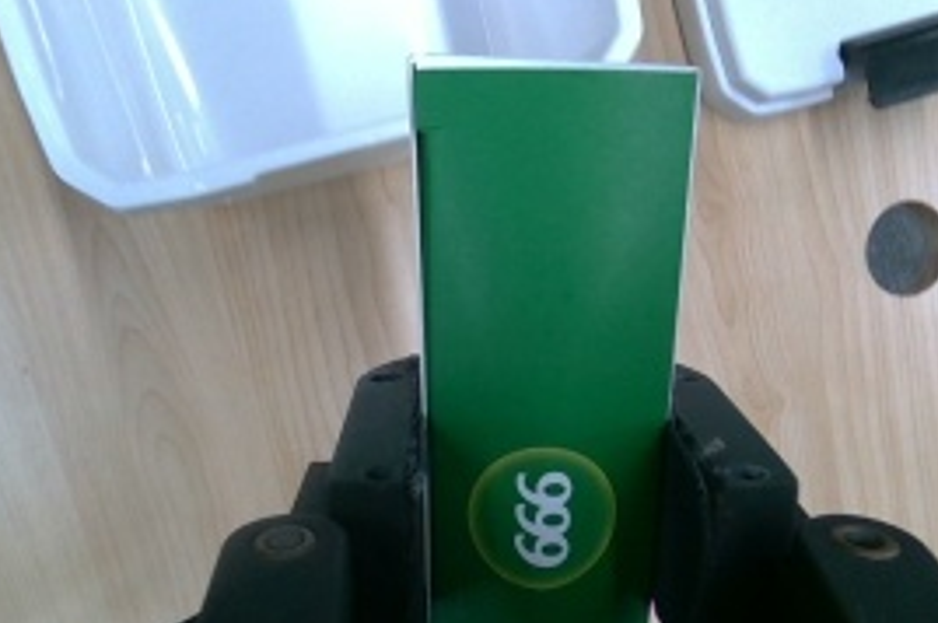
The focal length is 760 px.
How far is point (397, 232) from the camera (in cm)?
35.2
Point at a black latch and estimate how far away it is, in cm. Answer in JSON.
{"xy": [925, 57], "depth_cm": 34.2}
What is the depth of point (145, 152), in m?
0.328
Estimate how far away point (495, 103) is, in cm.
7.8
